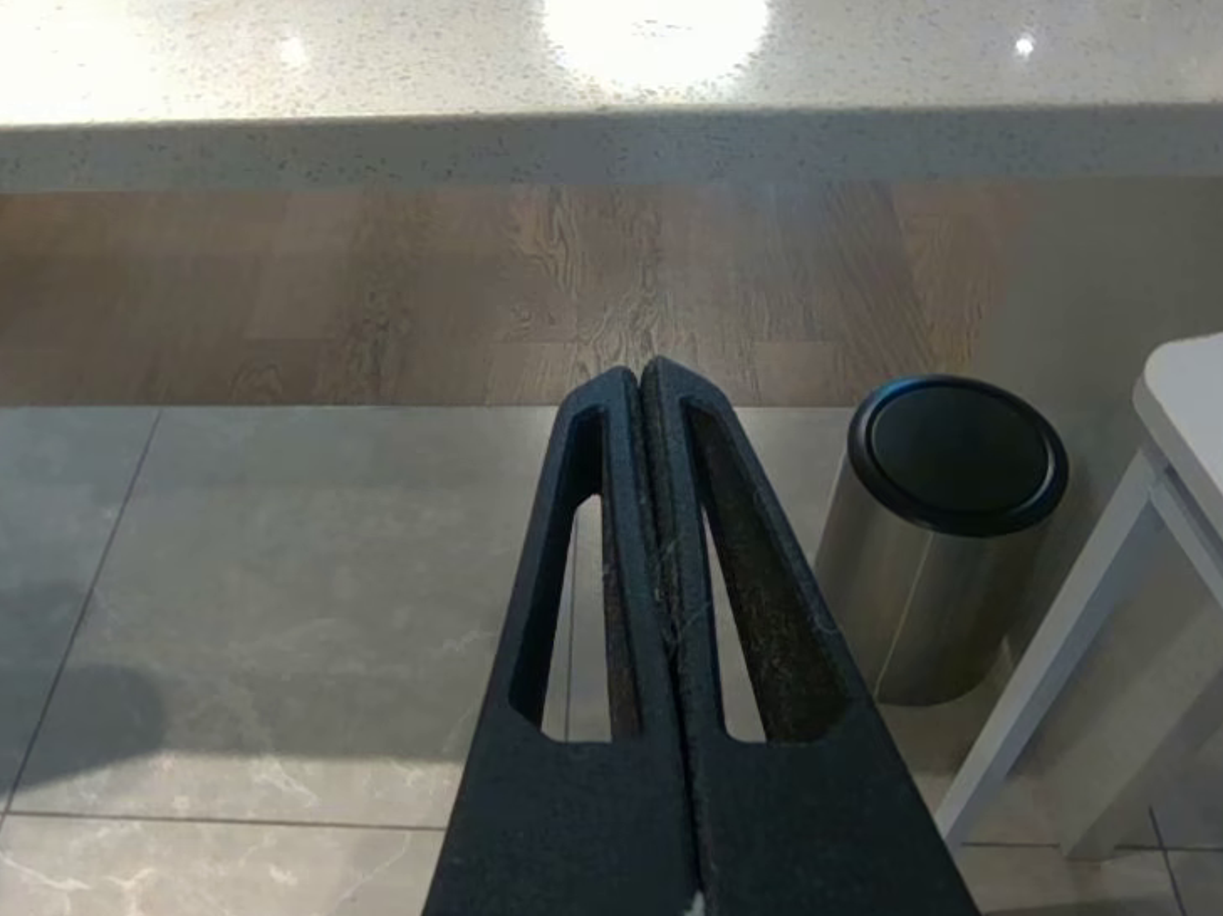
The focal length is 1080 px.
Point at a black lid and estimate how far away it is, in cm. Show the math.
Location: (957, 453)
Edge pixels: (849, 429), (1065, 483)
Apparent span = sqrt((1065 - 849)^2 + (483 - 429)^2) = 223 px
Real span: about 20.1 cm
Distance = focal length * real span / apparent span = 1080 * 20.1 / 223 = 97.3 cm
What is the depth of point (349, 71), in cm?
50.8
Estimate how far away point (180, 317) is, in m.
1.630
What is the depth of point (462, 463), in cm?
141.6
